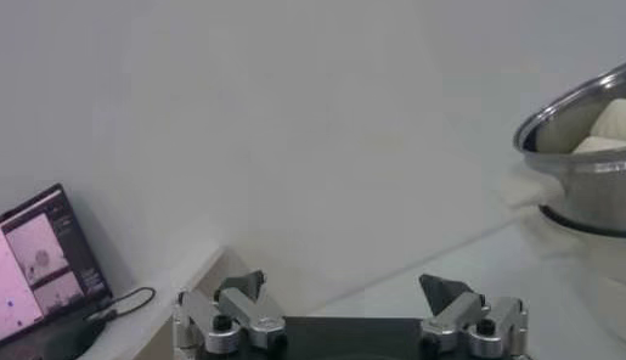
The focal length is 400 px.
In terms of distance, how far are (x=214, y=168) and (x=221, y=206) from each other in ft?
0.252

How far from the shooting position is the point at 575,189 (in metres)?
0.321

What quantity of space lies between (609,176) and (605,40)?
46.8cm

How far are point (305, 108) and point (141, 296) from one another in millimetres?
442

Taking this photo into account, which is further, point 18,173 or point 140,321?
point 18,173

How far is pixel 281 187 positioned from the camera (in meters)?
0.775

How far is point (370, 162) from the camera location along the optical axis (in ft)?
2.412

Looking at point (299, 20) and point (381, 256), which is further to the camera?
point (381, 256)

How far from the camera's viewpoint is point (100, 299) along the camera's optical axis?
831 millimetres

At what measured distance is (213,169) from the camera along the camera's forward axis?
0.790m

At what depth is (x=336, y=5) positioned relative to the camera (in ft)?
2.242

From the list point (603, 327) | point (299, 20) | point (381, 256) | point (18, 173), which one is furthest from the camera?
point (18, 173)

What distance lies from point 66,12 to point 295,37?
446 mm

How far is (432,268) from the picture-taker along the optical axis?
71.8 centimetres

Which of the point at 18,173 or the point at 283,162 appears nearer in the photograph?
the point at 283,162

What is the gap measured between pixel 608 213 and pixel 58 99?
0.915 m

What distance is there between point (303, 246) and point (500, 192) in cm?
47.6

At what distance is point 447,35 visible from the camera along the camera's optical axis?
662 millimetres

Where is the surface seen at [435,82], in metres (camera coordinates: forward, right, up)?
(0.684, 0.212, 0.169)

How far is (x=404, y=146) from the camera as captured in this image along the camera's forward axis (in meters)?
0.719

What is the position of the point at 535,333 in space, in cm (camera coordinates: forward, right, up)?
(46.2, 26.5, -18.3)

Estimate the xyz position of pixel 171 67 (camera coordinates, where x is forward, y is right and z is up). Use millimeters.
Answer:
(757, -264, 210)

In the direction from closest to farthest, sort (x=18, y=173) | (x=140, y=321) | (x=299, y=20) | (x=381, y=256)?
(x=140, y=321) < (x=299, y=20) < (x=381, y=256) < (x=18, y=173)
